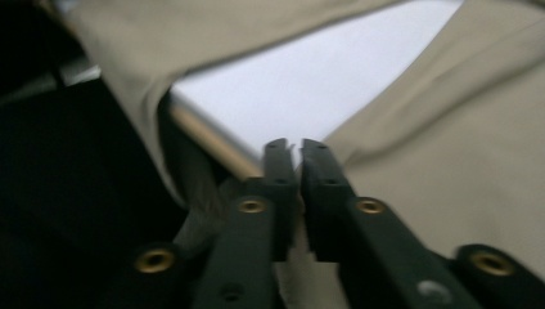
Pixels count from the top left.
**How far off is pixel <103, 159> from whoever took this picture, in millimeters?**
Somewhere near 277 mm.

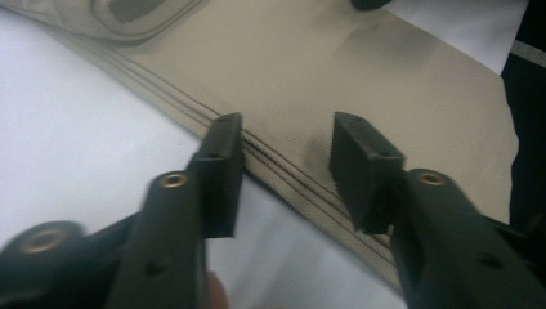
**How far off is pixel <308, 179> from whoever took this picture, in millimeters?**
Somewhere near 97 mm.

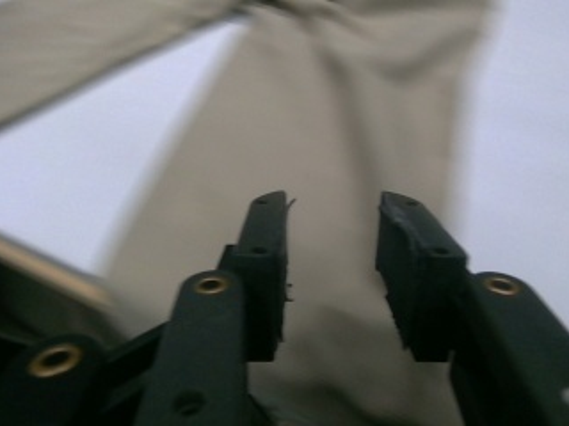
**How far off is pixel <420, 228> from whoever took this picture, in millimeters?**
Somewhere near 83 mm.

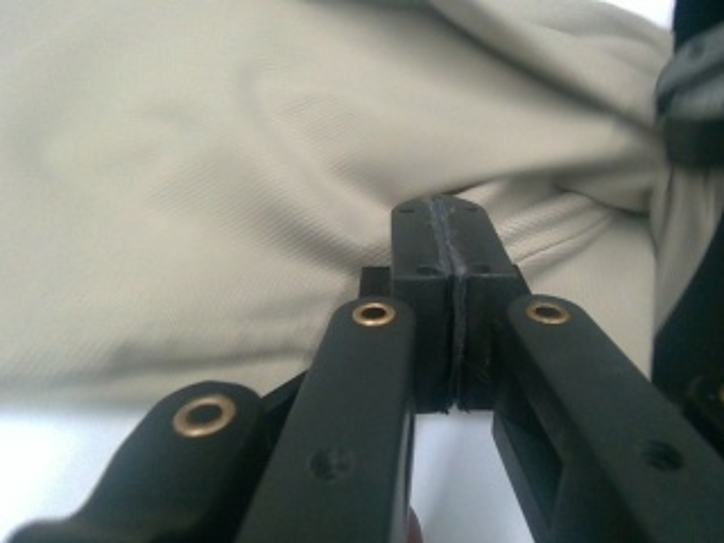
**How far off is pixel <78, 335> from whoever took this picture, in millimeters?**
Somewhere near 99 mm.

